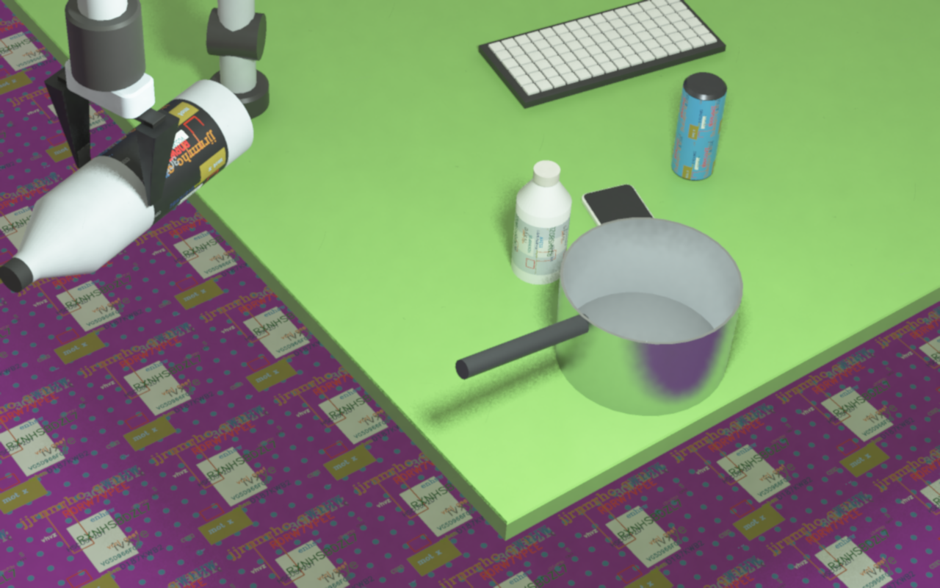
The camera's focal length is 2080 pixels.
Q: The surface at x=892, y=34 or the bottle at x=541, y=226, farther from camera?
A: Out of the surface at x=892, y=34 and the bottle at x=541, y=226, the one further from the camera is the surface at x=892, y=34.
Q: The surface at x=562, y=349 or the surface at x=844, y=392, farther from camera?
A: Out of the surface at x=562, y=349 and the surface at x=844, y=392, the one further from the camera is the surface at x=844, y=392.
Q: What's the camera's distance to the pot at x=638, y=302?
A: Judging by eye, the pot at x=638, y=302 is 2.40 m from the camera.
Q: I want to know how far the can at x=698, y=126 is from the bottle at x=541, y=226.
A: In the real scene, the can at x=698, y=126 and the bottle at x=541, y=226 are separated by 0.27 m, point to point.
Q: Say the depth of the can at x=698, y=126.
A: The can at x=698, y=126 sits 2.50 m from the camera.
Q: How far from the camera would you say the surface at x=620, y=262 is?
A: The range from the camera to the surface at x=620, y=262 is 2.38 m.
